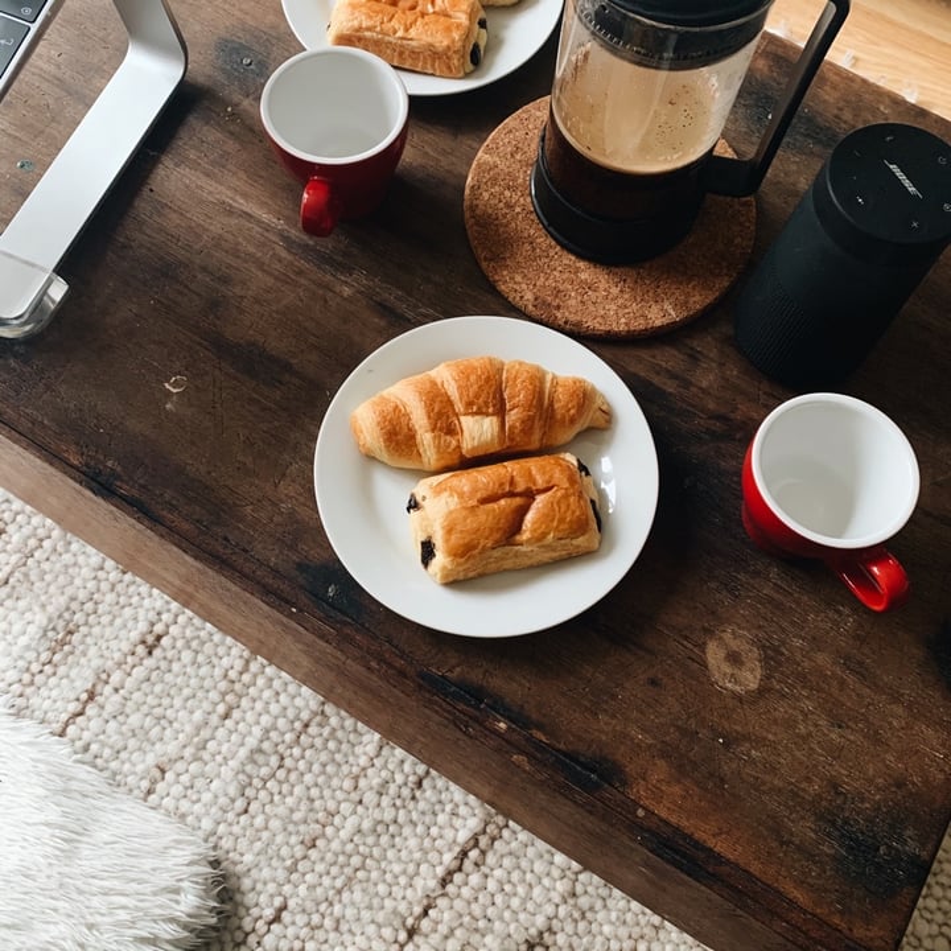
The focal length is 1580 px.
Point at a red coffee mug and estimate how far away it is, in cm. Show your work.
Pixel: (832, 490)
Opposite edges: (785, 403), (896, 606)
Size in the image = sqrt((896 - 785)^2 + (606 - 403)^2) = 231 px
Physical size: about 12.5 cm
Distance = focal length * physical size / size in the image = 1580 * 12.5 / 231 = 85.5 cm
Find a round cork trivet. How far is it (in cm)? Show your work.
Pixel: (583, 279)
Opposite edges: (464, 205), (723, 295)
Size in the image = sqrt((723 - 464)^2 + (295 - 205)^2) = 274 px
Physical size: about 16.3 cm
Distance = focal length * physical size / size in the image = 1580 * 16.3 / 274 = 94.0 cm
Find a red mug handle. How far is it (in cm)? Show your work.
Pixel: (873, 577)
Opposite edges: (838, 556), (908, 597)
Size in the image = sqrt((908 - 838)^2 + (597 - 556)^2) = 81 px
Physical size: about 4.3 cm
Distance = focal length * physical size / size in the image = 1580 * 4.3 / 81 = 83.9 cm
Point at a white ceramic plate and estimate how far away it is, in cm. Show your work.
Pixel: (388, 489)
Opposite edges: (315, 486), (655, 492)
Size in the image = sqrt((655 - 315)^2 + (492 - 486)^2) = 340 px
Physical size: about 18.7 cm
Distance = focal length * physical size / size in the image = 1580 * 18.7 / 340 = 86.9 cm
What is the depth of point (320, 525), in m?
0.883
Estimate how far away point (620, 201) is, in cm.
89.1
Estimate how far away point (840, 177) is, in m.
0.798
